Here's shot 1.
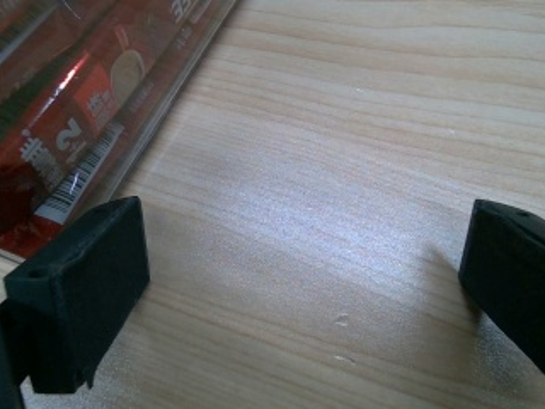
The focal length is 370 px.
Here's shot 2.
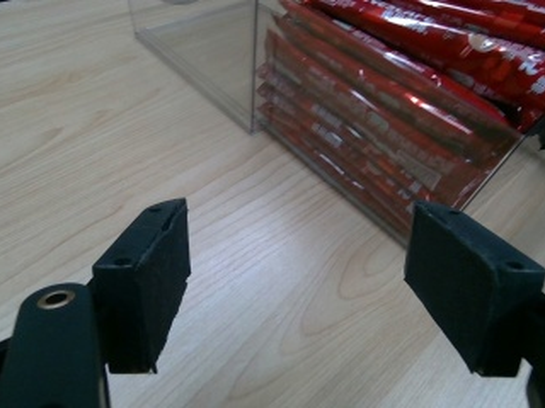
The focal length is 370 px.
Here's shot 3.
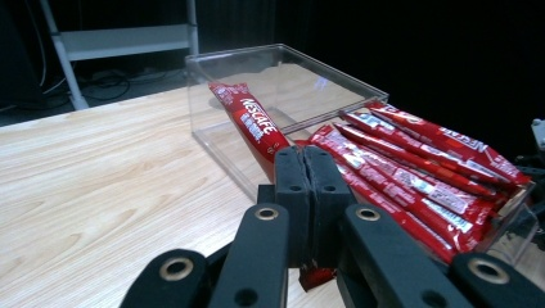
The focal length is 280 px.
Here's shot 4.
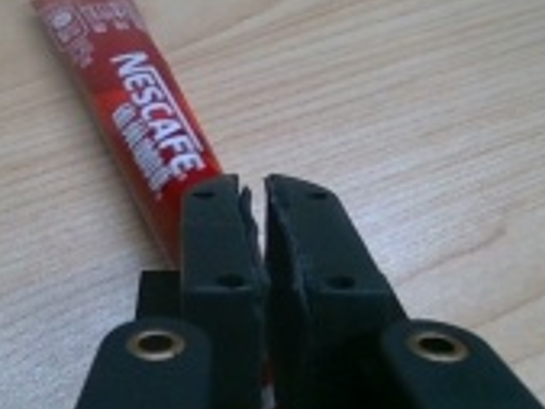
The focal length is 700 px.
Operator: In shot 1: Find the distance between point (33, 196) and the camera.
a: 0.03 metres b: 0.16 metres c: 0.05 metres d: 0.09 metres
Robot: d
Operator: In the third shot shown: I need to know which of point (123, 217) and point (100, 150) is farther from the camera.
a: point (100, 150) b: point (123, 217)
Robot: a
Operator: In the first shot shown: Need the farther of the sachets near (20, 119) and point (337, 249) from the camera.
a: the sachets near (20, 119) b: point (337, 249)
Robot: b
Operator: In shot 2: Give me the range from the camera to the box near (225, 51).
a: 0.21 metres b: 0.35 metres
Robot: b
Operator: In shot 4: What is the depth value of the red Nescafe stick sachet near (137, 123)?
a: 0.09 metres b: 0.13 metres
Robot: b
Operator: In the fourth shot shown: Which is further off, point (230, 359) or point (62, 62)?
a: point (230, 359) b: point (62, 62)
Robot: b
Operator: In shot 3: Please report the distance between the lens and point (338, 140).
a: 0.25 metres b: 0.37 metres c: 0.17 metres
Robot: a
